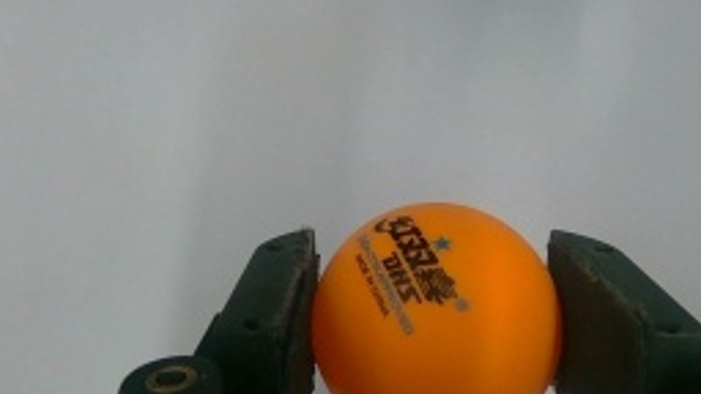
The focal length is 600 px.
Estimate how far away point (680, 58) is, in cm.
22.6
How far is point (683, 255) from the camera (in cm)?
20.6
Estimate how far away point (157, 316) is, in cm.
23.8
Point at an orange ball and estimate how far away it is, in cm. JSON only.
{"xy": [434, 307], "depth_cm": 7.5}
